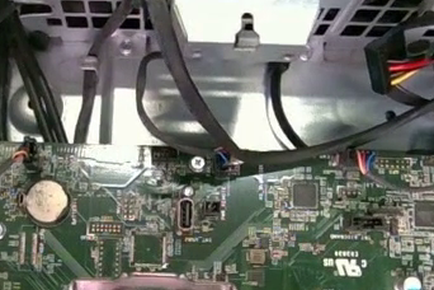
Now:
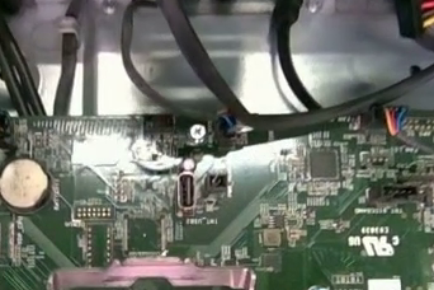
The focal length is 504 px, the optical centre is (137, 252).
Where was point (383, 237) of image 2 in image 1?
[353, 260]
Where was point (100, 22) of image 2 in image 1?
[118, 61]
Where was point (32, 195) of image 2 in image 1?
[54, 211]
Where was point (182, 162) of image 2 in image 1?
[183, 188]
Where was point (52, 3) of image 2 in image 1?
[77, 42]
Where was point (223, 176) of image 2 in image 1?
[218, 202]
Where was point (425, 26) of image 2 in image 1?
[393, 84]
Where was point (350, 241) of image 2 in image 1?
[325, 262]
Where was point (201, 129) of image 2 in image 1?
[200, 160]
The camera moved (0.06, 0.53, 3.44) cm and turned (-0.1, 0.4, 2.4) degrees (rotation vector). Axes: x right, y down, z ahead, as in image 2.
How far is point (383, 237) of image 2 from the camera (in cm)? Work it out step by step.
Match in image 1: (353, 260)
Lens distortion: small
Without the rotation = (353, 260) rotated by (0.1, -0.4, -2.4) degrees = (349, 250)
Disparity in x = 349 - 383 = -34 px
Pixels from centre = 349 - 137 = 212 px
Depth = (focal length × move right - pixels from centre × move ahead) / disparity = (504 × 0.06 - 212 × 3.44) / (-34) = (30.24 - 729.28) / (-34) = -699.04 / (-34) = 20.6 cm
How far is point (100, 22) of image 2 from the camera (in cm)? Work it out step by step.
Match in image 1: (118, 61)
Lens distortion: small
Without the rotation = (118, 61) rotated by (0.1, -0.4, -2.4) degrees = (106, 61)
Disparity in y = 61 - 22 = 39 px
Pixels from centre = 61 - 252 = -191 px
Depth = (focal length × move down - pixels from centre × move ahead) / disparity = (504 × 0.53 - (-191) × 3.44) / 39 = (267.12 - (-657.04)) / 39 = 924.16 / 39 = 23.7 cm
